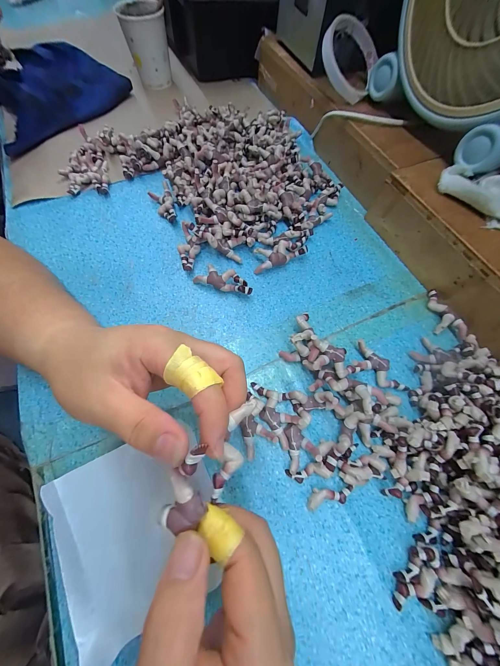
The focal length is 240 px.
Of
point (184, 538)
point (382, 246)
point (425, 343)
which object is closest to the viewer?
point (184, 538)

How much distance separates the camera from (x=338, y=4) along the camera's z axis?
0.868 ft

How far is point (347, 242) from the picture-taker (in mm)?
294

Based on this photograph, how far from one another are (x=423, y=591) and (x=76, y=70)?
2.666ft

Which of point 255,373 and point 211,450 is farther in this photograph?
point 255,373

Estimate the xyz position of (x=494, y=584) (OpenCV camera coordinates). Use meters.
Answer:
(0.150, 0.155, 0.149)

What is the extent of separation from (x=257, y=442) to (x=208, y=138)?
405 millimetres

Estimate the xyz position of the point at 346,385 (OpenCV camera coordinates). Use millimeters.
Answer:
(82, 44, 206)

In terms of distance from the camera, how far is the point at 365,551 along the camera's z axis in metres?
0.18

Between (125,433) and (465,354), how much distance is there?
0.29m

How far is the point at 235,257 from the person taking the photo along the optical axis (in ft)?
0.92

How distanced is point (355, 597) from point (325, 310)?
0.748 ft

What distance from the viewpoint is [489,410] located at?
185mm

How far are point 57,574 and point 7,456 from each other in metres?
0.21

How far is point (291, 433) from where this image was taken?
20.1 centimetres

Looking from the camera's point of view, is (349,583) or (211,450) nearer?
(211,450)

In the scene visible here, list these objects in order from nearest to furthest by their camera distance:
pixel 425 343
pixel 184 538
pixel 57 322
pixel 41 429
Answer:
1. pixel 184 538
2. pixel 57 322
3. pixel 41 429
4. pixel 425 343

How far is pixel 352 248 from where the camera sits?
11.43 inches

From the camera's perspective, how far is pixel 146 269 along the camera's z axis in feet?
0.92

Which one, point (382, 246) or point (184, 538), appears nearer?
point (184, 538)

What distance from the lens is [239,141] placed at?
13.62 inches

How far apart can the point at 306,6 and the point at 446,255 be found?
34.8 cm

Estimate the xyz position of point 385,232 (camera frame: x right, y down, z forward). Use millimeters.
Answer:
(166, -124, 297)
